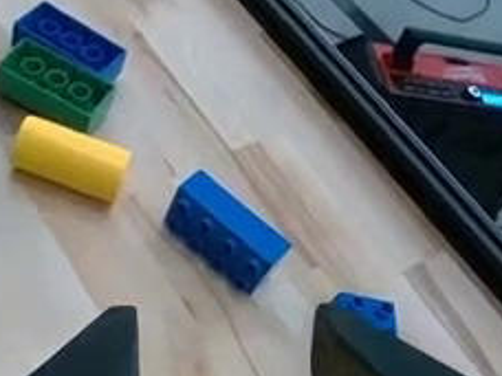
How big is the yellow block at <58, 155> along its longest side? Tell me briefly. Approximately 5.9 centimeters.
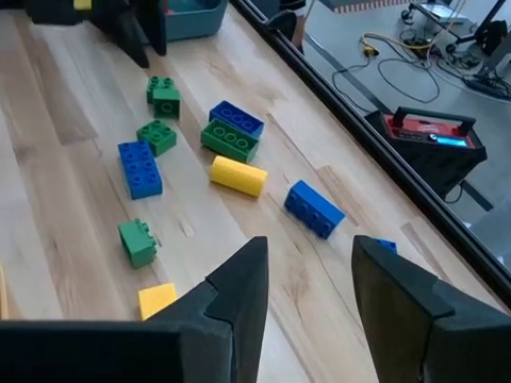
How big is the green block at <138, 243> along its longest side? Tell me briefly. Approximately 4.3 centimeters.
